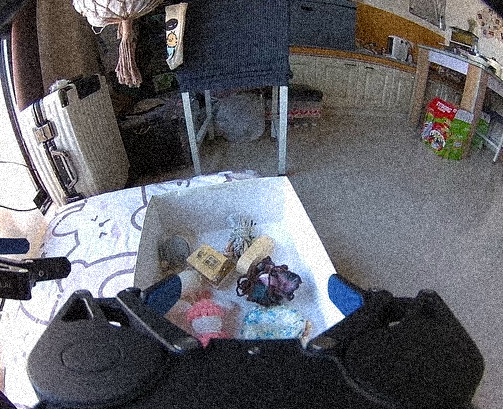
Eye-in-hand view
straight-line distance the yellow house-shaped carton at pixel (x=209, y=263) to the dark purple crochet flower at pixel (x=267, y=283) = 4.4 inches
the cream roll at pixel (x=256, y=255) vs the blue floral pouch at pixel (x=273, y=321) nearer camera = the blue floral pouch
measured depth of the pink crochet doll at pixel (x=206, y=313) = 12.2 inches
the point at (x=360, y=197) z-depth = 32.8 inches
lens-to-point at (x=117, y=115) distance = 37.1 inches
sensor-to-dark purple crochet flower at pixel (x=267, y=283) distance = 13.4 inches
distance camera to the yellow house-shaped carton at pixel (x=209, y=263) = 15.4 inches
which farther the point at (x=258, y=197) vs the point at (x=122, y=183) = the point at (x=122, y=183)
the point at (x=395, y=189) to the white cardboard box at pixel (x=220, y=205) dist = 31.3 inches
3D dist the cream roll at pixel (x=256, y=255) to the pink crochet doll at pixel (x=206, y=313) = 5.2 inches
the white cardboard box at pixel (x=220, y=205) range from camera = 17.8 inches
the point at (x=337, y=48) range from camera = 46.3 inches
